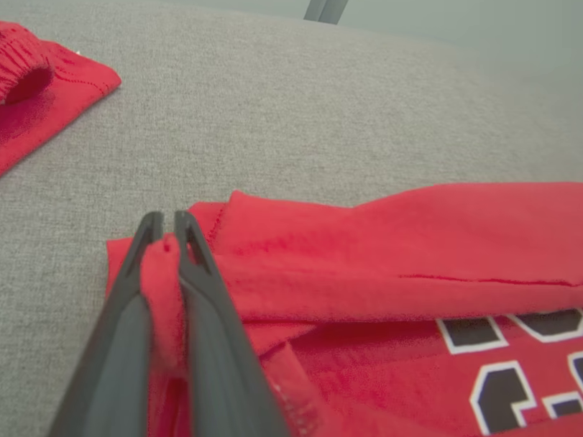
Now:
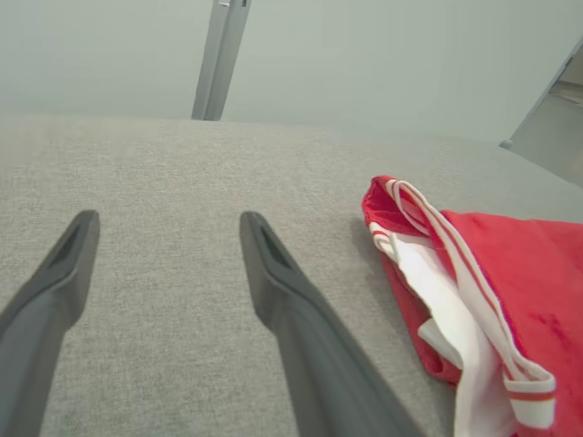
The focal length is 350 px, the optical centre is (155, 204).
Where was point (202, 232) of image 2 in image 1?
[364, 125]
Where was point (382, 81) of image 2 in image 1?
[531, 13]
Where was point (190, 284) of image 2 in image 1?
[360, 172]
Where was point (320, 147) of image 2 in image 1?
[478, 65]
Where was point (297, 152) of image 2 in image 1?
[454, 65]
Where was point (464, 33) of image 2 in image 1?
out of view
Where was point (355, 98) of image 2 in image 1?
[494, 30]
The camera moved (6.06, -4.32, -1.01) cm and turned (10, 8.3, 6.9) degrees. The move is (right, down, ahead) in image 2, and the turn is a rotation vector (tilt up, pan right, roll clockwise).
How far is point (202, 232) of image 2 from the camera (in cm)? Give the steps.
In image 1: (364, 125)
Lens distortion: small
Corrected for the turn = (364, 125) rotated by (-10, -8.3, -6.9) degrees = (290, 171)
Parallax in x = 290 - 202 = 88 px
Pixels from centre = 290 - 155 = 135 px
Depth = (focal length * move right - pixels from centre * move ahead) / parallax = (350 * 6.06 - 135 * (-1.01)) / 88 = (2121 - (-136.35)) / 88 = 2257.35 / 88 = 25.7 cm
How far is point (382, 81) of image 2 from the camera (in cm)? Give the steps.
In image 1: (531, 13)
Lens distortion: too large to triangulate
Estimated depth ~ 80.0 cm
